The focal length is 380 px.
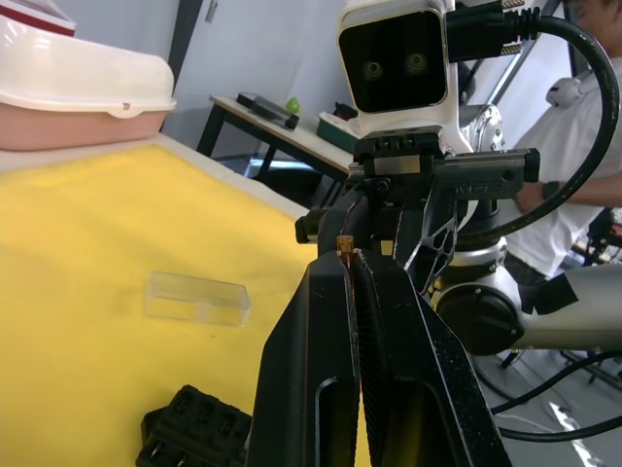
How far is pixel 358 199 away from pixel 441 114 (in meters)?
0.050

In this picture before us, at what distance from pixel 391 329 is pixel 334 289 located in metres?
0.013

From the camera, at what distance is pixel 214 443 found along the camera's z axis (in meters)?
0.215

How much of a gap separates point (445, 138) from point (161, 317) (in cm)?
26.7

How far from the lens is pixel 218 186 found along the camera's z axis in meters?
0.658

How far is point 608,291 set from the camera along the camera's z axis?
0.296m

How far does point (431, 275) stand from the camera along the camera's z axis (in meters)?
0.153

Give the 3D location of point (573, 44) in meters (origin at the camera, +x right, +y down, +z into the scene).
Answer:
(0.099, -0.069, 0.143)

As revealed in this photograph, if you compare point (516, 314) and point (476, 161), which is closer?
point (476, 161)

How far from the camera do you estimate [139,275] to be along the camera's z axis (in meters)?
0.356

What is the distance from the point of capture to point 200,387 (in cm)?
27.8

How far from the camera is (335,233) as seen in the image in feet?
0.456

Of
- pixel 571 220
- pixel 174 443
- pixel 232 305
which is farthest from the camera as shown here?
pixel 571 220

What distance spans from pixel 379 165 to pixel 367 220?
24mm

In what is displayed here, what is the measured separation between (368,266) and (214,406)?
198mm

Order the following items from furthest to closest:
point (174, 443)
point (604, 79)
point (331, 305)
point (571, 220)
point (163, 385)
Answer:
point (571, 220), point (163, 385), point (174, 443), point (604, 79), point (331, 305)

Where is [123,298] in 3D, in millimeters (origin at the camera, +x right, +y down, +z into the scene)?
(-158, 59, 322)

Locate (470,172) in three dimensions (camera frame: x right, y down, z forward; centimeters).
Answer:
(6.3, -2.2, 15.1)

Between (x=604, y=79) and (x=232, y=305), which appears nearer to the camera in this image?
(x=604, y=79)

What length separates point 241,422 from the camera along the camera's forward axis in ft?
0.765

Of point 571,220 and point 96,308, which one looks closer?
point 96,308

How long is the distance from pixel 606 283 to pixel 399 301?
1.052 feet

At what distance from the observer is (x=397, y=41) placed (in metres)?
0.145
